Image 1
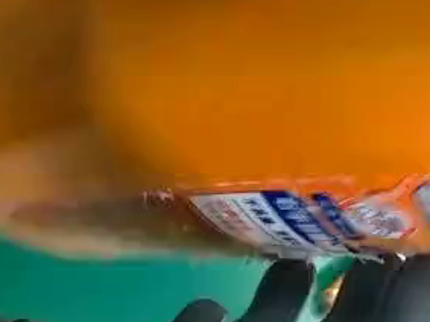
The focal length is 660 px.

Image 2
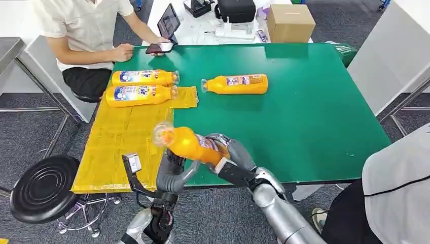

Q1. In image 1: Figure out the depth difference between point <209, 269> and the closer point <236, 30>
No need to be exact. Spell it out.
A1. Two hundred eleven millimetres.

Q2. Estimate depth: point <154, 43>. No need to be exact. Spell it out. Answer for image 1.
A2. One hundred thirty-six millimetres.

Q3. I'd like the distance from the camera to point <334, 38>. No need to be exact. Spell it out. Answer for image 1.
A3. One hundred nineteen millimetres.

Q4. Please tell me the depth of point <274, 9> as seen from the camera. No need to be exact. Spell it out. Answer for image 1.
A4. One hundred twenty-five millimetres.

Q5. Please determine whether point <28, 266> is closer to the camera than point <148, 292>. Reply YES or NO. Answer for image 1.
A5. YES.

